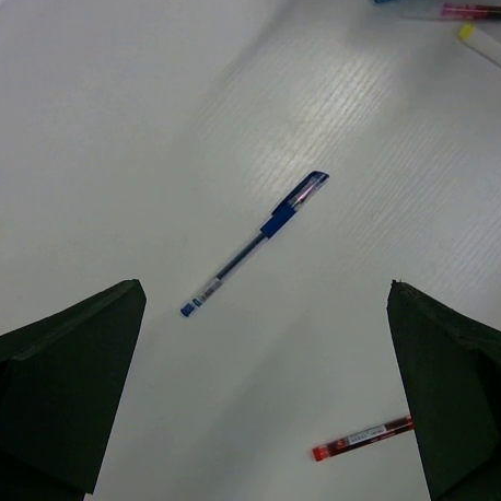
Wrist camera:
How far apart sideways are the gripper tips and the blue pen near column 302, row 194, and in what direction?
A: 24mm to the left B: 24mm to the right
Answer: B
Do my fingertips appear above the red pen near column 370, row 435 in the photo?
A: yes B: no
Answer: A
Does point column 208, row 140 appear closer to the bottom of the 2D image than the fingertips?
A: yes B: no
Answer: B
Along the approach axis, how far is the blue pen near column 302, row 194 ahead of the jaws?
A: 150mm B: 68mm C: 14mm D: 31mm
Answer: A
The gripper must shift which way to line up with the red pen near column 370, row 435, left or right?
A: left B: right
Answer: B
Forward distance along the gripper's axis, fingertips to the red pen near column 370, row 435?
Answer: 12mm
